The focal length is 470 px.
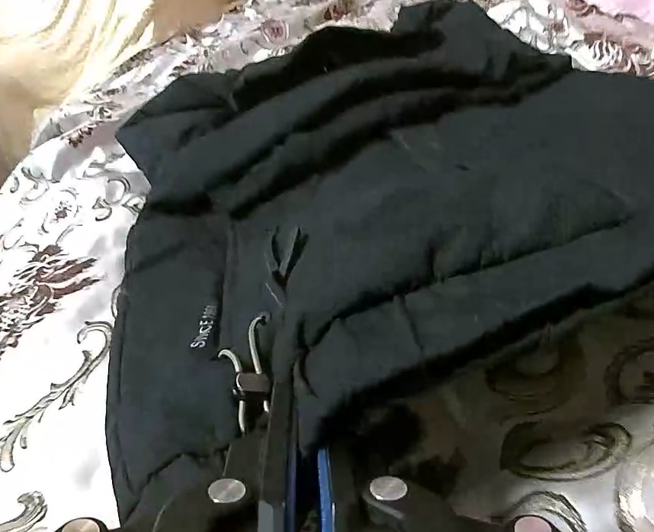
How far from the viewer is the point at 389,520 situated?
0.069 m

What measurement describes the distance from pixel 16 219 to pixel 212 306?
0.432 meters

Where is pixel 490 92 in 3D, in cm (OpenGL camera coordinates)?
(16.2, 16.9, -41.9)

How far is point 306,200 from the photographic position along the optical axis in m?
0.357

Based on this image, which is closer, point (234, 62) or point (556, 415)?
point (556, 415)

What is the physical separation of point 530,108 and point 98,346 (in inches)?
15.73

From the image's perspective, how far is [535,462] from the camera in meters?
0.137

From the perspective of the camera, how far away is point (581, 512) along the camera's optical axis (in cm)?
11.8

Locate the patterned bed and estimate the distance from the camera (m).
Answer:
[652, 472], 0.116 m

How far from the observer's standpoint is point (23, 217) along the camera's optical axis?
0.514 m

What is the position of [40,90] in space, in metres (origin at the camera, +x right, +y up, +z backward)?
(-0.785, 0.495, -1.061)

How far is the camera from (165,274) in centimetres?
30.4

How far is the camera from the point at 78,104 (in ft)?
2.451

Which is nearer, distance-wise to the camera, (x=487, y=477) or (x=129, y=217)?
(x=487, y=477)

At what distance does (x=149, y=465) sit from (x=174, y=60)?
3.052 feet

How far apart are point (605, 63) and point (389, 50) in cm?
27.8

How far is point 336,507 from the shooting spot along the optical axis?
0.071 metres

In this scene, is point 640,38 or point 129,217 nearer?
point 129,217
